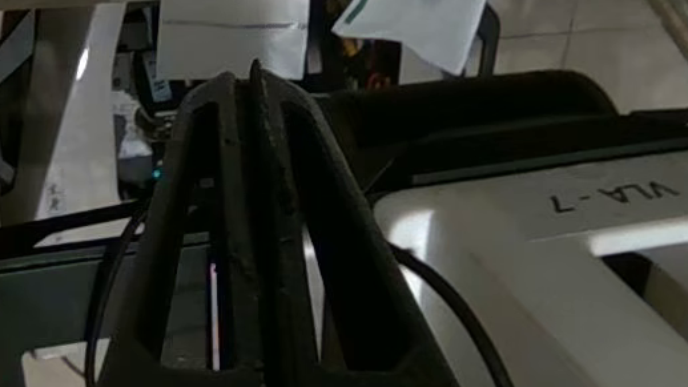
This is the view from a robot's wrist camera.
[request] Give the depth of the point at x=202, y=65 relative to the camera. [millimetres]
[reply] Looks like 232 millimetres.
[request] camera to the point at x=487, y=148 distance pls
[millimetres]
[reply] It's roughly 439 millimetres from the lens.
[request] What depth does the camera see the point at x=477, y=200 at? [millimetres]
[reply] The point at x=477, y=200 sits about 399 millimetres away.
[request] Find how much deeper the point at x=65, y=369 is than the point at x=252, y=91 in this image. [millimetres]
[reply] Close to 238 millimetres.
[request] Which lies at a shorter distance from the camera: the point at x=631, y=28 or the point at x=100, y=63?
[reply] Should be the point at x=100, y=63.
